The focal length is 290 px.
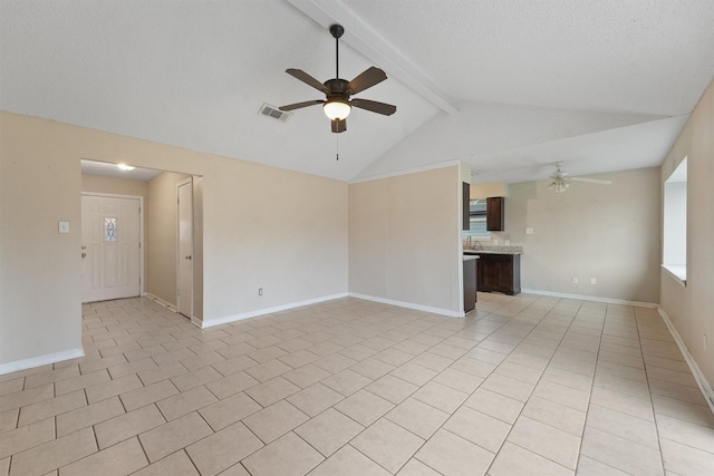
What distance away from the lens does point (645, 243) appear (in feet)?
16.1

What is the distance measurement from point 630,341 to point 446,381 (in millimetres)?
2603

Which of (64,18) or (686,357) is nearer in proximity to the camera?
(64,18)

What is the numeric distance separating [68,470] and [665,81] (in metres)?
4.78

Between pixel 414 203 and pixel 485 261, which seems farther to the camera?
pixel 485 261

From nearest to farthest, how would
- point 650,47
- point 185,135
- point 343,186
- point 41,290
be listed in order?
point 650,47 < point 41,290 < point 185,135 < point 343,186

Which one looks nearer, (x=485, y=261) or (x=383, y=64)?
(x=383, y=64)

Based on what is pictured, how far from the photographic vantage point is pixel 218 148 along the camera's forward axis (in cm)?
398

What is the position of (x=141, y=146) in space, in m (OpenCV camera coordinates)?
(-2.56, -1.08, 3.41)

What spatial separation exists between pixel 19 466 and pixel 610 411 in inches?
145

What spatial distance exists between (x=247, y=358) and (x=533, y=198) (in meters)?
6.12

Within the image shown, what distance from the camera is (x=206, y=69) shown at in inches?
109

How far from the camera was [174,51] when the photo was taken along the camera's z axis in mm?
2533

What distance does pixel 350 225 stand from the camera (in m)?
6.02

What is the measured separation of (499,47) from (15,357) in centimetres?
518

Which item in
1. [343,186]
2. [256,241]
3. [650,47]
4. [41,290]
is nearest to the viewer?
[650,47]

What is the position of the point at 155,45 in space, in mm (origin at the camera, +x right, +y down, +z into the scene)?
(-1707, -1636, 2441)

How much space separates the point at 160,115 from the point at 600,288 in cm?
739

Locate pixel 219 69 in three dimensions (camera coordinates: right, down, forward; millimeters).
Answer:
(-1343, -1643, 2809)

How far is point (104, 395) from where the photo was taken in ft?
7.54

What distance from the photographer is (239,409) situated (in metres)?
2.09

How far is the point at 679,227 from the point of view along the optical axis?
4363 mm

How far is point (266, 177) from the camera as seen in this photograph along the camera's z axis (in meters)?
4.66
